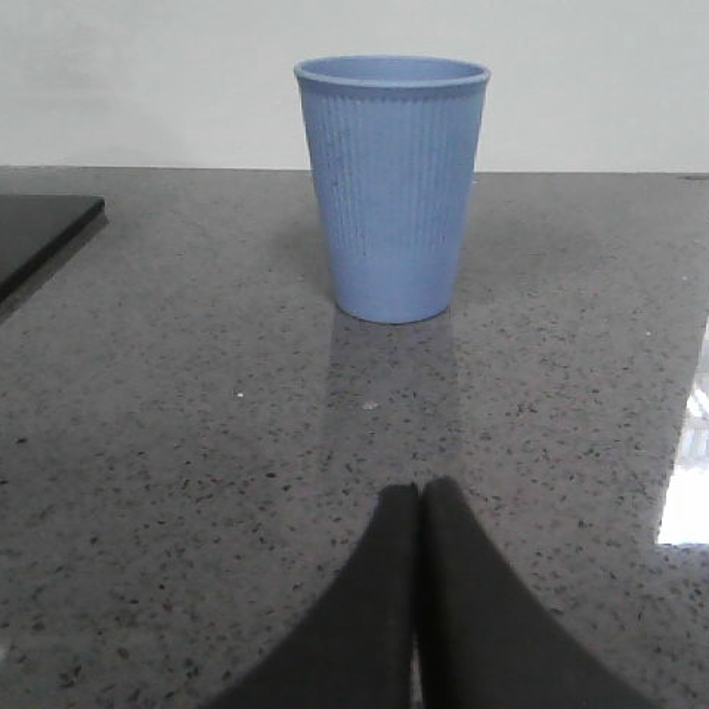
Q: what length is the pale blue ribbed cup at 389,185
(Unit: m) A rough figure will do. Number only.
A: 0.12
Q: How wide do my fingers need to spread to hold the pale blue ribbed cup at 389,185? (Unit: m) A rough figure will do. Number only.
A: 0.07
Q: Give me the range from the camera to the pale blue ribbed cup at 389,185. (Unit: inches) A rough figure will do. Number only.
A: 11
